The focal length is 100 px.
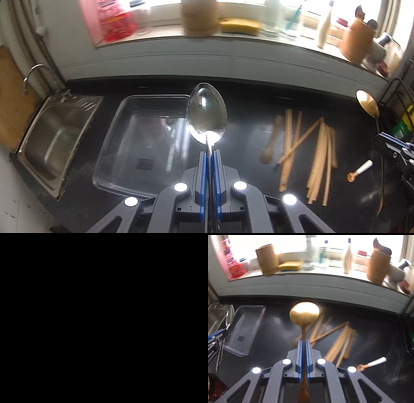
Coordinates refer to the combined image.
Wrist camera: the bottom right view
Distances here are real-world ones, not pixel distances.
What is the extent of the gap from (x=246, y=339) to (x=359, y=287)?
55.7 centimetres

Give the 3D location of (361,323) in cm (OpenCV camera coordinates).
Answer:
(24.0, 2.2, 41.4)

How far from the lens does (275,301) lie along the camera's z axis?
0.514m

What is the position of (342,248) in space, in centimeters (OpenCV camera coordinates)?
(14.5, -30.5, 32.3)

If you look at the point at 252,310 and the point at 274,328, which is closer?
the point at 274,328

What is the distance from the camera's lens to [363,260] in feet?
1.090

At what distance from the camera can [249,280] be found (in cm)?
43.1

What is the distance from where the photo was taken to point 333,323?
422 millimetres

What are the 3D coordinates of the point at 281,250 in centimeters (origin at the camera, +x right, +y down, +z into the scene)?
(-14.0, -34.3, 38.1)

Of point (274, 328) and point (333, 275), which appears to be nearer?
point (333, 275)

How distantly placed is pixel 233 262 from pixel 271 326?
45.2cm

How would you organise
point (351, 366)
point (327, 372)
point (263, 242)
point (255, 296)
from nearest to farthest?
point (327, 372) → point (351, 366) → point (263, 242) → point (255, 296)

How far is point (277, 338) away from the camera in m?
0.384

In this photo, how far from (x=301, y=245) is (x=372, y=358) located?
0.578m

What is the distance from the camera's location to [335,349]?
0.344 m

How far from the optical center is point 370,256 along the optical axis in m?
0.271

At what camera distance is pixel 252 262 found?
415 mm

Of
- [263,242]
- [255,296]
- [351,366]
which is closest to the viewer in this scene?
[351,366]

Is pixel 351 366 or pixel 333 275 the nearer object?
pixel 351 366

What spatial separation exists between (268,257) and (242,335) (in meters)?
0.382

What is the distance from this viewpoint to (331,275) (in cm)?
35.4

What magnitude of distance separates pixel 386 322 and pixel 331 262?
418mm

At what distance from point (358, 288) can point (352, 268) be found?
0.101m
